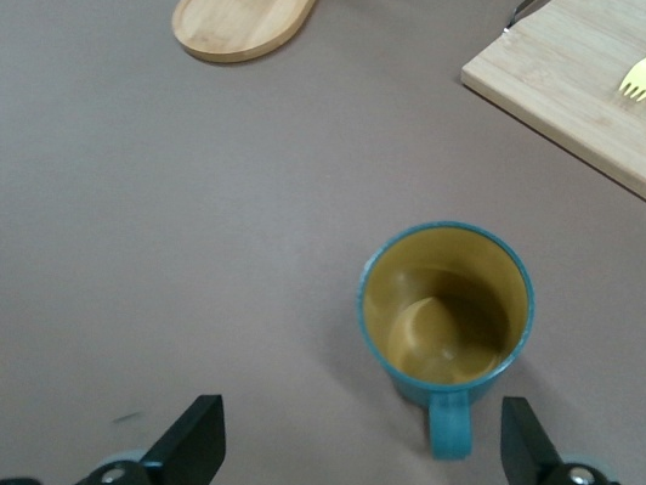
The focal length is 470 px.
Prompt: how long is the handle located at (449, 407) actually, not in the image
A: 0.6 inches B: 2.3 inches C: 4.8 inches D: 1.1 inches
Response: D

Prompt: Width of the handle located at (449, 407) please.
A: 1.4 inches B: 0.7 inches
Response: B

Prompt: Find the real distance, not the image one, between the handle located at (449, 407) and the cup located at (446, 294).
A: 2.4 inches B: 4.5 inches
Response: B

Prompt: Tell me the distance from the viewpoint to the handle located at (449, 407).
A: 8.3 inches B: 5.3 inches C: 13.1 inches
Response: A

